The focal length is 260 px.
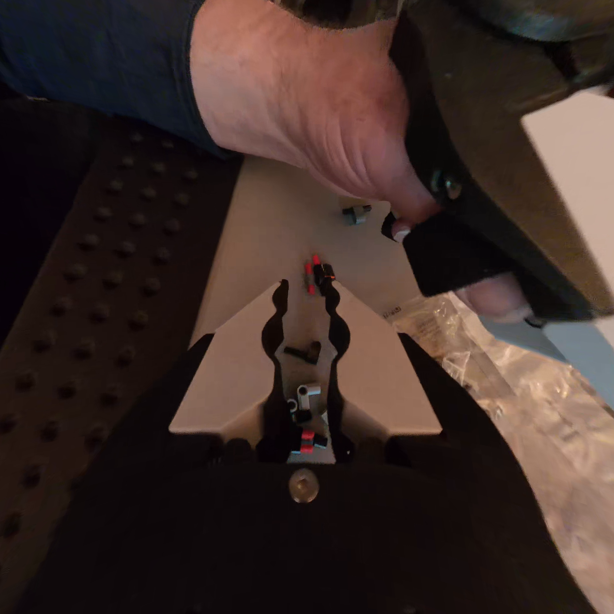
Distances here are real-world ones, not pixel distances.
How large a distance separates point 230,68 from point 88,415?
19.6 cm

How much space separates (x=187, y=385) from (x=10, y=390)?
149 millimetres

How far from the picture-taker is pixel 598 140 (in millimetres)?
49

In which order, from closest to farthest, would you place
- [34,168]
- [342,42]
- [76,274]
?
1. [342,42]
2. [76,274]
3. [34,168]

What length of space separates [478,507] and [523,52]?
0.089m

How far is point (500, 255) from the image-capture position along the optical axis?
60 millimetres

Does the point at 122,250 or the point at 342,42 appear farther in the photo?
the point at 122,250

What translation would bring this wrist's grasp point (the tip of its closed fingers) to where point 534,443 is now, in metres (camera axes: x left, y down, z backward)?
(-0.148, 0.104, -0.016)

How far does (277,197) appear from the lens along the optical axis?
214mm

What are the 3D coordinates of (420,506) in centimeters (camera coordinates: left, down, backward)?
(-2.1, 3.6, -4.7)

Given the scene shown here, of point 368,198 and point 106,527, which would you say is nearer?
point 106,527

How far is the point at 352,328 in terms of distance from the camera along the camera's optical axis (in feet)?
0.315

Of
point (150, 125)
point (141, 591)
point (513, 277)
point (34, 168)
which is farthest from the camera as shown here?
point (34, 168)

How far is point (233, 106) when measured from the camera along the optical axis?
0.139 m

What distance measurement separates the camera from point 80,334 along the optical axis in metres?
0.153

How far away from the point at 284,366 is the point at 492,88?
0.163m

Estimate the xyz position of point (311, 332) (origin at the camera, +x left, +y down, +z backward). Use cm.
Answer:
(-0.3, 1.9, -18.8)

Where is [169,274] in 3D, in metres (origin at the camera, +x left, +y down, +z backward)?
(0.091, -0.022, -0.170)

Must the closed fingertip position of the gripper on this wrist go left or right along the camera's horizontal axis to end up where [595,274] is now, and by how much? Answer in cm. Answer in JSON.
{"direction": "right", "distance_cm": 5.2}

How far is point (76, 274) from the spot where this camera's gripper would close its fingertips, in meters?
0.146

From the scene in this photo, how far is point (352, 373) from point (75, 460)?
0.527ft

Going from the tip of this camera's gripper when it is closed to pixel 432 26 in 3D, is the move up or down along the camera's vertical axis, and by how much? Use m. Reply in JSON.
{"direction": "up", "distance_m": 0.041}

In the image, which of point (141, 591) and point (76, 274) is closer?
point (141, 591)

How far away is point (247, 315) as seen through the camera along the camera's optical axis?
0.102 meters

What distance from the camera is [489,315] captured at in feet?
0.245

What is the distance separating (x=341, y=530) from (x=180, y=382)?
0.055 m

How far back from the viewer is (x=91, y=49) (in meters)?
0.154
